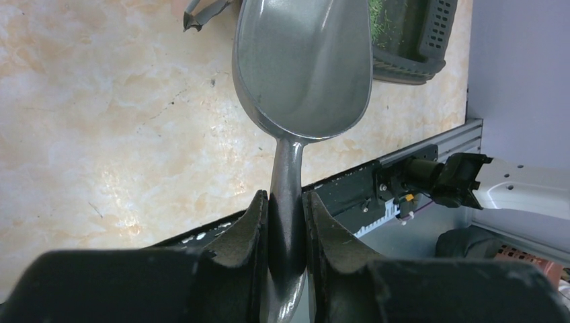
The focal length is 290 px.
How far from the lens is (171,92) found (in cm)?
30.6

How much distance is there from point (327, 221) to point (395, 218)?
1.745 ft

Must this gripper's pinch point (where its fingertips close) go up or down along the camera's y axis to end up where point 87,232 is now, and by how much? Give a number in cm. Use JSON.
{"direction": "down", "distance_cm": 5.2}

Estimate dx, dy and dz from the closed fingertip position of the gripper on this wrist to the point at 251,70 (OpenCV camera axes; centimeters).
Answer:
(-2.1, -6.8, 0.6)

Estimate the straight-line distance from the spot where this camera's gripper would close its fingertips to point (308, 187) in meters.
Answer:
0.296

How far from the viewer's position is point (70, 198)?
0.899 feet

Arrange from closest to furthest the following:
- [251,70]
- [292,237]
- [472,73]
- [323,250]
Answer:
[323,250] < [292,237] < [251,70] < [472,73]

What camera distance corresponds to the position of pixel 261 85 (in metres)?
0.157

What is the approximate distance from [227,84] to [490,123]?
0.678m

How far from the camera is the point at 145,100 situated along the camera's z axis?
29.4cm

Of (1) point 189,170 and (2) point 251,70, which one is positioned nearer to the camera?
(2) point 251,70

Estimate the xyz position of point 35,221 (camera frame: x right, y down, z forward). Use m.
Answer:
(-0.232, 0.054, 0.262)

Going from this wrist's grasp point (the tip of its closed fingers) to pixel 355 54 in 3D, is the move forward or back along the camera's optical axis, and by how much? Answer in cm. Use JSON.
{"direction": "forward", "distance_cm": 2.4}

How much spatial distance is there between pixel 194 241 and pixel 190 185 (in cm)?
7.1

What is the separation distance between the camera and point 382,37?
46.3 centimetres

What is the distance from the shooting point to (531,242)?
0.688 m

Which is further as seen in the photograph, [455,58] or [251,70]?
[455,58]

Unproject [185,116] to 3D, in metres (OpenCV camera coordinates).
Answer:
(-0.115, -0.049, 0.320)

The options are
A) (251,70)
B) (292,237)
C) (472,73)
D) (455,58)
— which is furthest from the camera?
(472,73)

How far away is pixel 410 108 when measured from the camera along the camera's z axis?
0.548 m

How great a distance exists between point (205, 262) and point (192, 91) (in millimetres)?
308

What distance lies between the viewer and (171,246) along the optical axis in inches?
13.35

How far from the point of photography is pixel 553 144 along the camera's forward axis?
619 millimetres

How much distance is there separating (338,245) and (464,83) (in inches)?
28.02

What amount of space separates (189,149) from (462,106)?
61.7cm

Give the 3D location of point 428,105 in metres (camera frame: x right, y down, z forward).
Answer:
(0.279, -0.112, 0.582)

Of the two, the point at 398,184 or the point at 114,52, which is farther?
the point at 398,184
